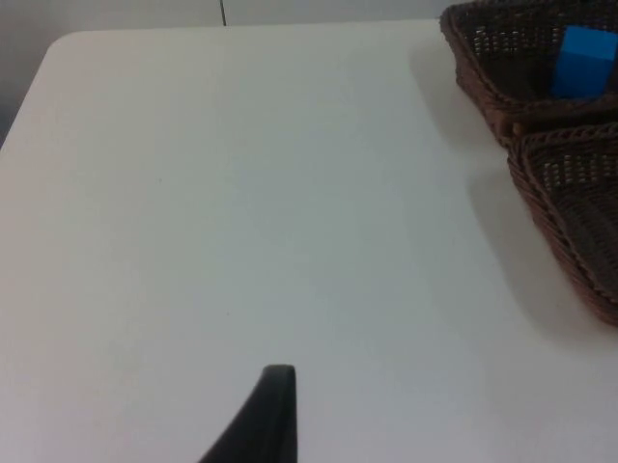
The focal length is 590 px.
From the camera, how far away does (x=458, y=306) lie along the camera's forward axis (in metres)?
0.467

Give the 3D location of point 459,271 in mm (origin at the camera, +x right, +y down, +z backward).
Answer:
(121, 24, -489)

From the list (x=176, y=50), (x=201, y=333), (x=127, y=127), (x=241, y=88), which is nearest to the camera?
(x=201, y=333)

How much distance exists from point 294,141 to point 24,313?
292 mm

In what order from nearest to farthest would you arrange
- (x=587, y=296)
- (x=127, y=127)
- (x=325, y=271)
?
1. (x=587, y=296)
2. (x=325, y=271)
3. (x=127, y=127)

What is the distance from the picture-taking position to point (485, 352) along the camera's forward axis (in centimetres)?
44.0

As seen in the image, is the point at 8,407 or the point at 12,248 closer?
the point at 8,407

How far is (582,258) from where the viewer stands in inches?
16.40

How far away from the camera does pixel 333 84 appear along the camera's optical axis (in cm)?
66.2

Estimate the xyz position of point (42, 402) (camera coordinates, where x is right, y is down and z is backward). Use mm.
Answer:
(-189, 113, -420)

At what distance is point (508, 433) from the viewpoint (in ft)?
1.314

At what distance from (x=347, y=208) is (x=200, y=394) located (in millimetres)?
212

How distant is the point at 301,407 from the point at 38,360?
0.199 m

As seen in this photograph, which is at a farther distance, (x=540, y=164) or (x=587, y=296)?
(x=540, y=164)

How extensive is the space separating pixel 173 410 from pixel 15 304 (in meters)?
0.166

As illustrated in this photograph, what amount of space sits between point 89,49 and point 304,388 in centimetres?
51.4

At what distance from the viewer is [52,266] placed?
49.9cm

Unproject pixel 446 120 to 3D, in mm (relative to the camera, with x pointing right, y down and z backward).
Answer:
(139, -127, -618)

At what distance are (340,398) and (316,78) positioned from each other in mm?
388

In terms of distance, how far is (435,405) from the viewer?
1.357 feet

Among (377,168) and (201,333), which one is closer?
(201,333)

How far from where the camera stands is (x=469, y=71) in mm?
553

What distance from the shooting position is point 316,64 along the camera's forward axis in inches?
27.09
